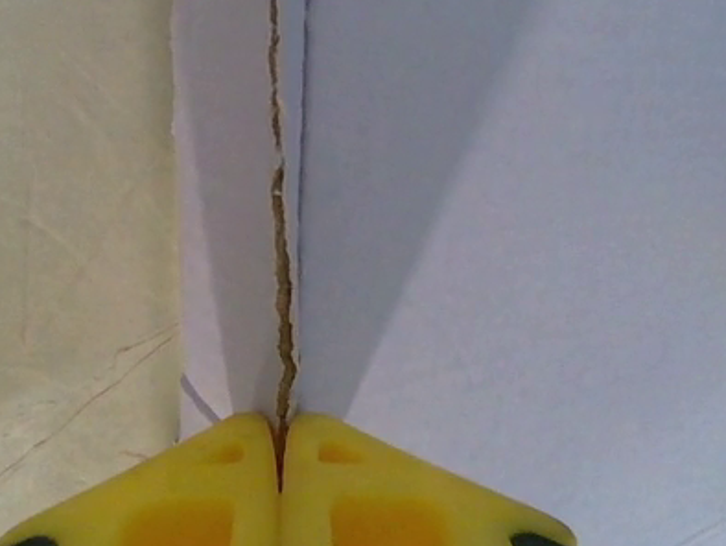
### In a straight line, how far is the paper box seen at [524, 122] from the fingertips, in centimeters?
5.7 centimeters

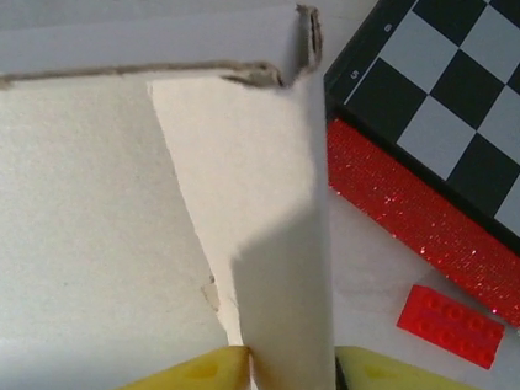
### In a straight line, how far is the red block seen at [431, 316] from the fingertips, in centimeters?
24.5 centimeters

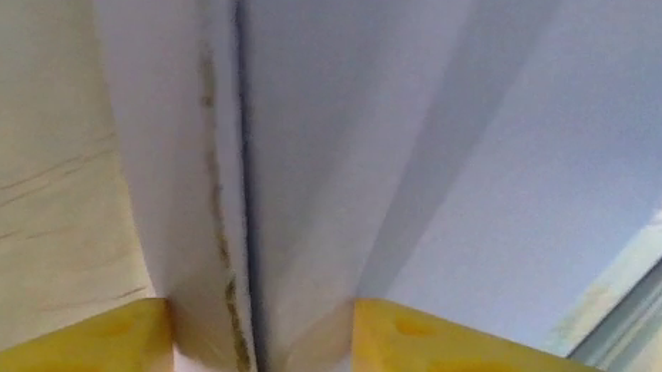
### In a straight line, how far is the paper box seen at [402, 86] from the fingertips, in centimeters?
4.6 centimeters

